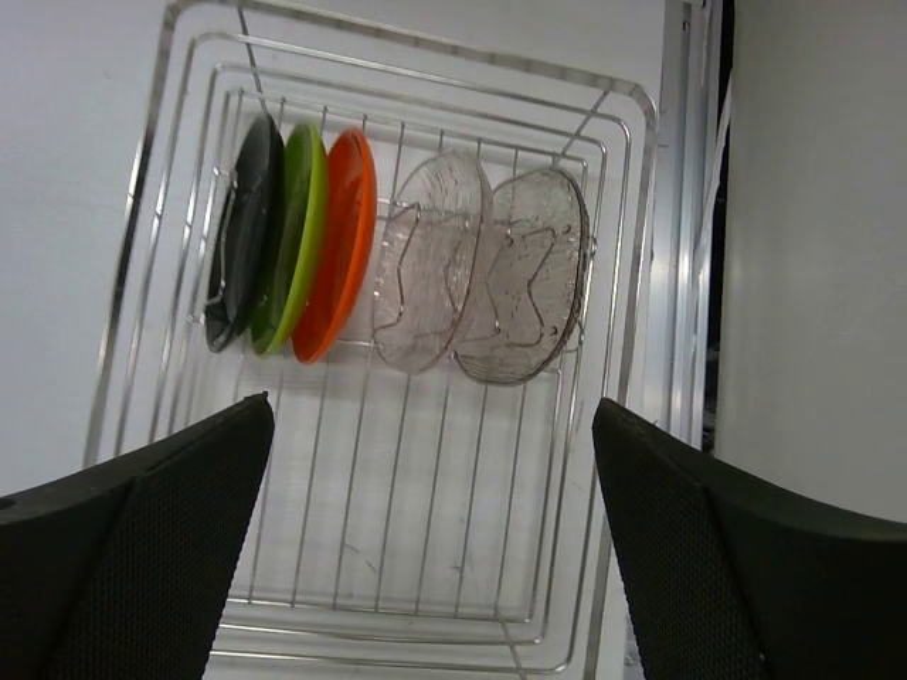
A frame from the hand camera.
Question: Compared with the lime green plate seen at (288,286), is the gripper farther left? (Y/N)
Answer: N

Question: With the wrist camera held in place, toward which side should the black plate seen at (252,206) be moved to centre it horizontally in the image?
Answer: right

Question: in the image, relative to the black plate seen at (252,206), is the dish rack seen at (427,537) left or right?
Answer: right

